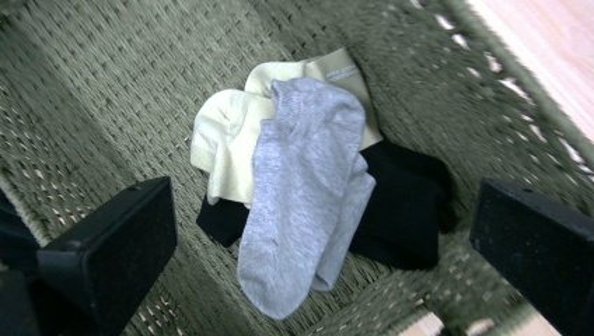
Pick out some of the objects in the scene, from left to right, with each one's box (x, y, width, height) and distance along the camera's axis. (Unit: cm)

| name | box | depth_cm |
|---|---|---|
| green woven basket | [0, 0, 594, 335] | 26.3 |
| cream sock | [191, 90, 85, 117] | 22.8 |
| black sock | [196, 140, 255, 129] | 19.5 |
| gray sock | [238, 78, 126, 241] | 18.7 |
| cream sock | [245, 48, 137, 102] | 22.8 |
| gray sock | [312, 154, 63, 137] | 20.9 |

